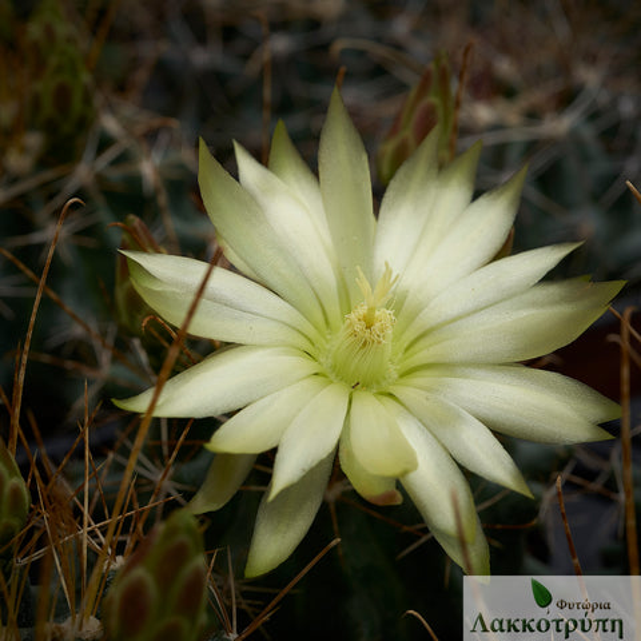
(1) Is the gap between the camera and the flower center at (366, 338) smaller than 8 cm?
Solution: No
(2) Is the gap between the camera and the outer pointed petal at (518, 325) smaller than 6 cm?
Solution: No
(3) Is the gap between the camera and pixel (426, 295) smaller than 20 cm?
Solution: Yes
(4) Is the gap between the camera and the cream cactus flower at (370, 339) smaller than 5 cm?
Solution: No
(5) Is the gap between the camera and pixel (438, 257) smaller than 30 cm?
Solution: Yes
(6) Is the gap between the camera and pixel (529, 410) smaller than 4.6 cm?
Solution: No
